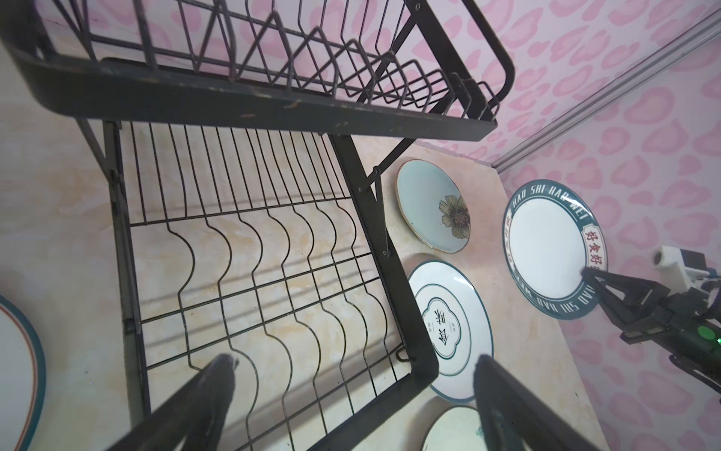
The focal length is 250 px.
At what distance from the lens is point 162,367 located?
0.237 m

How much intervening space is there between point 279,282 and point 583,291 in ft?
1.507

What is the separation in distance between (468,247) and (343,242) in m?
0.314

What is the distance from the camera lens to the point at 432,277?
456 millimetres

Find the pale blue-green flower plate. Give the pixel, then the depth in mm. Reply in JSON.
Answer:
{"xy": [429, 207], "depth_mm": 532}

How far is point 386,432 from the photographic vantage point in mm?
315

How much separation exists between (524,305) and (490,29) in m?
0.554

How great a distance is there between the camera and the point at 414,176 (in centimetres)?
54.1

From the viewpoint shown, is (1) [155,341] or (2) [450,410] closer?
(1) [155,341]

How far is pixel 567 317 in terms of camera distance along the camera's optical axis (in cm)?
37.2

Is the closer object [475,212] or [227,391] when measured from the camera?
[227,391]

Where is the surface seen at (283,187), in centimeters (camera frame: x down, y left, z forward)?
(-5.0, 9.9, 36.4)

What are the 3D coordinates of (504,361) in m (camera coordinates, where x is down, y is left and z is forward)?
(0.237, -0.282, 0.466)

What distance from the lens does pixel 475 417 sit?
15.30 inches

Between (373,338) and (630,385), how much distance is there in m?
0.631

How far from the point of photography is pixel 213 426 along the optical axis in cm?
8.3

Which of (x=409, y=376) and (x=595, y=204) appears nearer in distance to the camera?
(x=409, y=376)

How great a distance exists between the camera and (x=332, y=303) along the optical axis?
337 mm
